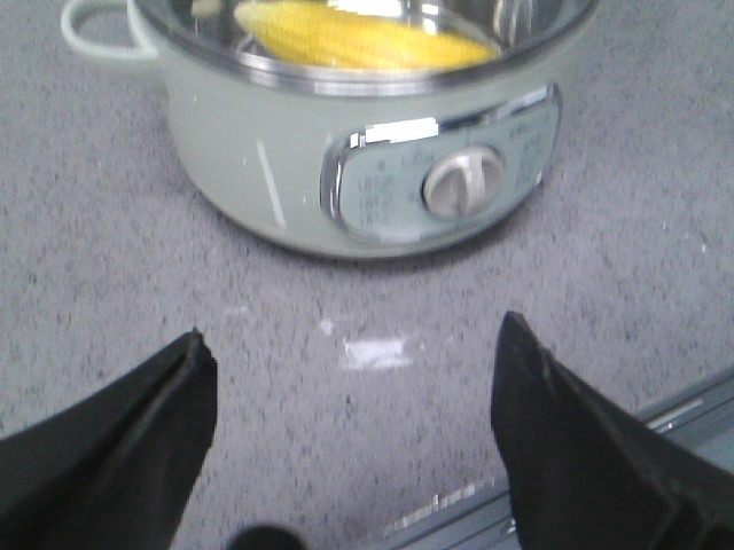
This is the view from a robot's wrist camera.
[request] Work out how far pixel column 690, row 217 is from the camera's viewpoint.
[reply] 0.353 m.
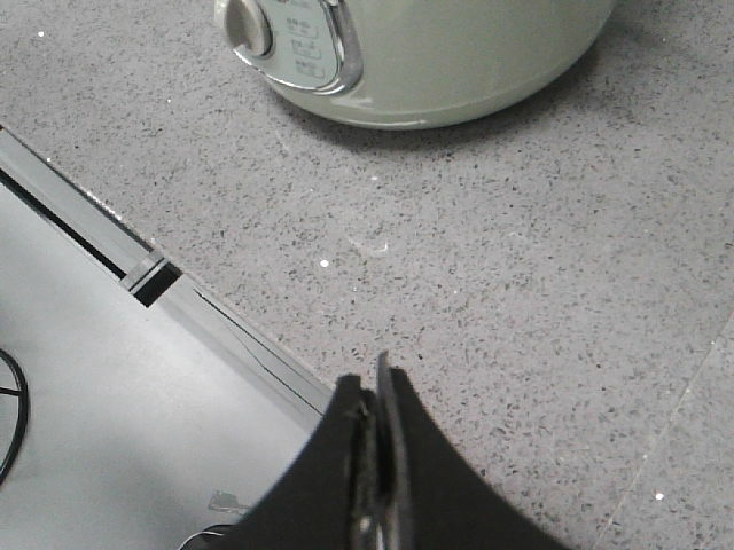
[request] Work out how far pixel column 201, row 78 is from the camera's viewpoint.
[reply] 0.406 m.
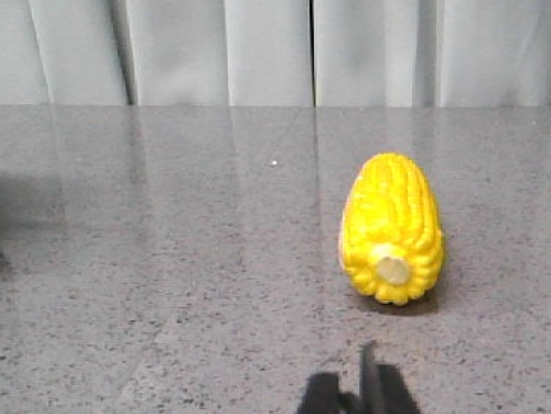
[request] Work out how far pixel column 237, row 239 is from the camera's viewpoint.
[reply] 0.453 m.
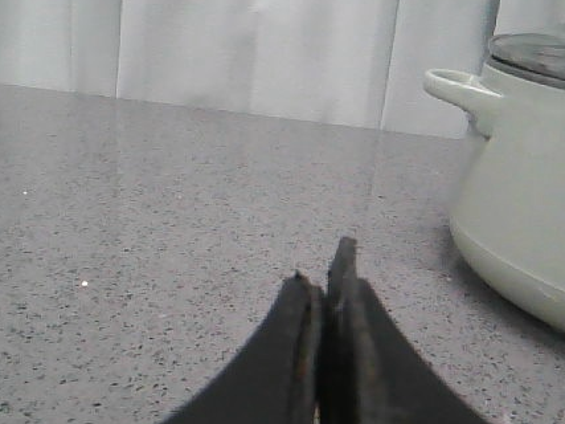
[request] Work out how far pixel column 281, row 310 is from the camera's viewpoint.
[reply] 0.111 m.
